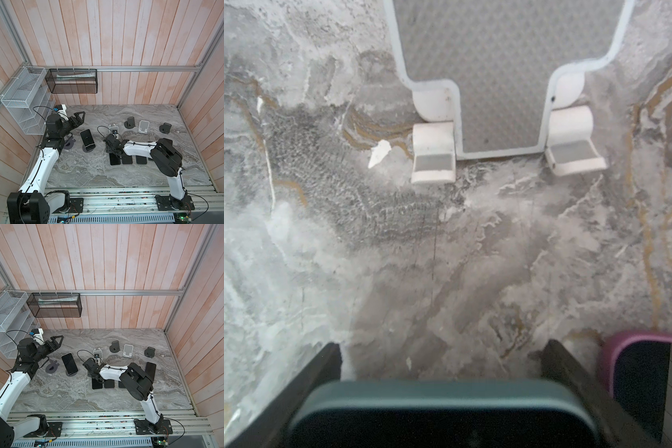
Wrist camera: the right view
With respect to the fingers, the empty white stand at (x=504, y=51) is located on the right.
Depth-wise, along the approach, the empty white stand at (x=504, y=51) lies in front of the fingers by 3 centimetres.
